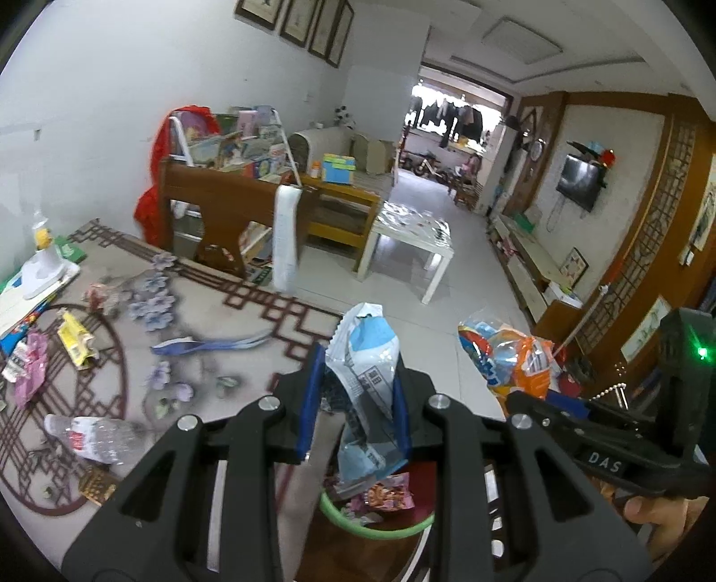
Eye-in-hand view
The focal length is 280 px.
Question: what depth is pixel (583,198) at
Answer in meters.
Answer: 1.907 m, roughly.

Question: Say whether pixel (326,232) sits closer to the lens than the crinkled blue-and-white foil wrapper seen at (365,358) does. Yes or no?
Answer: no

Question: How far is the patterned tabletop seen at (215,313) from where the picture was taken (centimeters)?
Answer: 45.6 cm from the camera.

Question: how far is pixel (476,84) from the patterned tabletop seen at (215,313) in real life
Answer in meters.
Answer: Around 5.581 m, point to point.

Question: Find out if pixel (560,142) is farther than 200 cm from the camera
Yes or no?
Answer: yes

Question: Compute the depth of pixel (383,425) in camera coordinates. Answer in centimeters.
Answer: Close to 9.6 cm.

